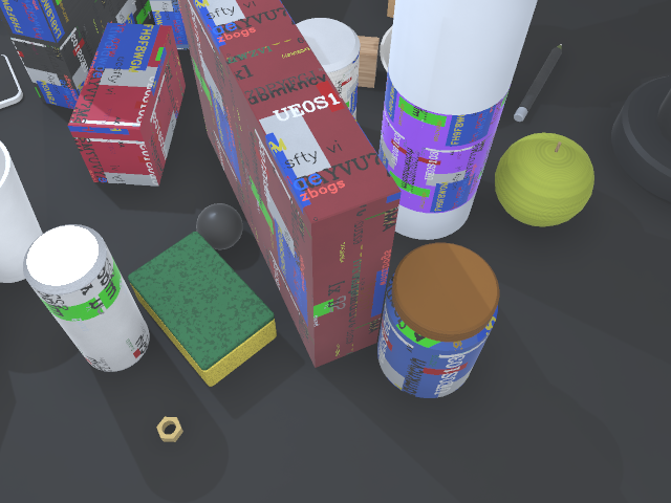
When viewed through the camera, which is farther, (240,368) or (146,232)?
(146,232)

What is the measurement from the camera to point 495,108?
469 millimetres

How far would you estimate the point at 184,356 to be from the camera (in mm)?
525

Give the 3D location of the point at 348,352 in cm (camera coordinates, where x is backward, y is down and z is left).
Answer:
(-52.6, 8.0, -1.0)

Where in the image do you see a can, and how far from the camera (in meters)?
[87, 296], 0.419 meters

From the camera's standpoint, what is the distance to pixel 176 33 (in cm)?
69.7

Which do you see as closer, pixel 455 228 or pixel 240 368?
pixel 240 368

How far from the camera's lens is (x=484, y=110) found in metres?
0.462

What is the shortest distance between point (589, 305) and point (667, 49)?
13.48 inches

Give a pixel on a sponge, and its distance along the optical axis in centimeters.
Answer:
(203, 307), 50.6 centimeters

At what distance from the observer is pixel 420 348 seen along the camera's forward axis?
0.436 m

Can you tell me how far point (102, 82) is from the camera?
579 mm

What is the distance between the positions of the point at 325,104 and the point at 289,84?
28mm

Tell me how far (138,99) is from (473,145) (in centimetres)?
28.7

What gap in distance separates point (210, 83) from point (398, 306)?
0.234m

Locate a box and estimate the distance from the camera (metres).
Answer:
(129,105), 0.565 metres

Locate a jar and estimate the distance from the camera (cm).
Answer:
(436, 319), 42.1 cm

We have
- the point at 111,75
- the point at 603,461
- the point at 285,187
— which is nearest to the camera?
the point at 285,187

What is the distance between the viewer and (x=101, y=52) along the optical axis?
0.599m

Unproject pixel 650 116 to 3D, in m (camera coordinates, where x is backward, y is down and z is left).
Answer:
(-0.624, -0.124, -0.290)

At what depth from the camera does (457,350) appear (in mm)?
432
